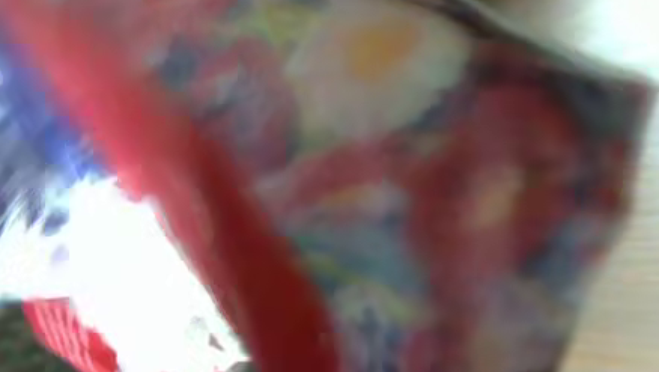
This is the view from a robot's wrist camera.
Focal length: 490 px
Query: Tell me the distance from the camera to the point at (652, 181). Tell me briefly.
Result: Close to 10.6 centimetres.
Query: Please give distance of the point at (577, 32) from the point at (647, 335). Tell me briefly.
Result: ~12.3 centimetres
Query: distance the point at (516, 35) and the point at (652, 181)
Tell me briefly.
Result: About 4.8 centimetres, straight-line.
